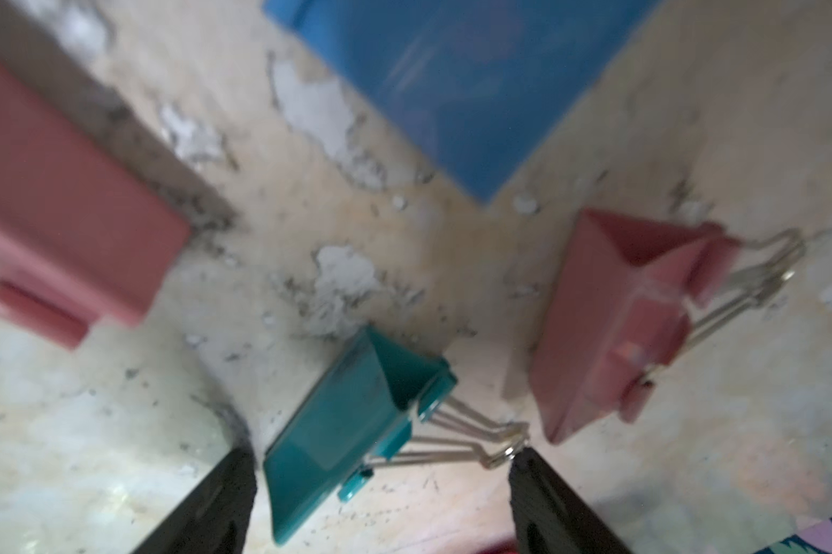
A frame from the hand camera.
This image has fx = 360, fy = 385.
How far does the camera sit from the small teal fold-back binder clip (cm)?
8.1cm
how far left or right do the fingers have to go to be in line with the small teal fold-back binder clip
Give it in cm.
Left by 1.7cm
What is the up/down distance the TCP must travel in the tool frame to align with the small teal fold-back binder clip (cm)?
Up by 1.6cm
